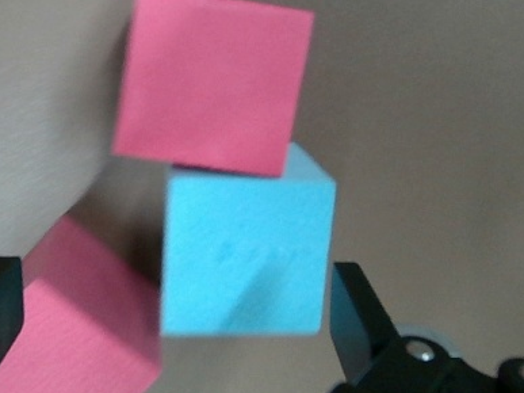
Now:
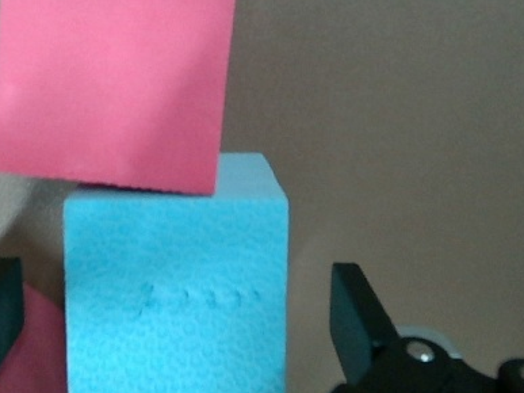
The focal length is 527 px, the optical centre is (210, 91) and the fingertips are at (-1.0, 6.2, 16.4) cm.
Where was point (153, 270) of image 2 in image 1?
[232, 231]
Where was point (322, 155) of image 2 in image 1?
[341, 146]
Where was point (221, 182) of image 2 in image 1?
[286, 168]
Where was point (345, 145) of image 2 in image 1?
[360, 139]
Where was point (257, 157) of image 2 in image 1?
[297, 147]
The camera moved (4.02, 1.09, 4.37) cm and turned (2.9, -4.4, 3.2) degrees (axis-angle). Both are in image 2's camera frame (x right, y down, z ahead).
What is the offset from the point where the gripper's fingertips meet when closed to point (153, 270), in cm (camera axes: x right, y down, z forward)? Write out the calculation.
Same point in image 1: (232, 231)
Lens distortion: small
Corrected for the turn = (232, 231) rotated by (-2.9, 4.4, -3.2) degrees = (282, 258)
Shift in x = 282 - 153 = 129 px
Pixels from centre = 282 - 210 = 72 px
Depth = (focal length * move right - pixels from centre * move ahead) / shift = (527 * 4.02 - 72 * 4.37) / 129 = (2118.54 - 314.64) / 129 = 1803.9 / 129 = 14.0 cm
Right of the camera = (x - centre x) * depth / focal length = (153 - 210) * 14.0 / 527 = -1.5 cm
Down from the camera = (y - centre y) * depth / focal length = (270 - 91) * 14.0 / 527 = 4.8 cm
Offset = (right, down, depth) - fingertips = (-1.5, 4.8, 14.0) - (-1.0, 6.2, 16.4) = (-0.5, -1.4, -2.4) cm
Between the fingers? maybe
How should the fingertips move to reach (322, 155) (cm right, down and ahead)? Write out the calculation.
Same point in image 1: (341, 146)
Lens distortion: small
Corrected for the turn = (341, 146) rotated by (-2.9, 4.4, -3.2) degrees = (390, 166)
Shift in x = 390 - 322 = 68 px
Pixels from centre = 390 - 210 = 180 px
Depth = (focal length * move right - pixels from centre * move ahead) / shift = (527 * 4.02 - 180 * 4.37) / 68 = (2118.54 - 786.6) / 68 = 1331.94 / 68 = 19.6 cm
Right of the camera = (x - centre x) * depth / focal length = (322 - 210) * 19.6 / 527 = 4.2 cm
Down from the camera = (y - centre y) * depth / focal length = (155 - 91) * 19.6 / 527 = 2.4 cm
Offset = (right, down, depth) - fingertips = (4.2, 2.4, 19.6) - (-1.0, 6.2, 16.4) = (5.2, -3.8, 3.2) cm
Between the fingers? no
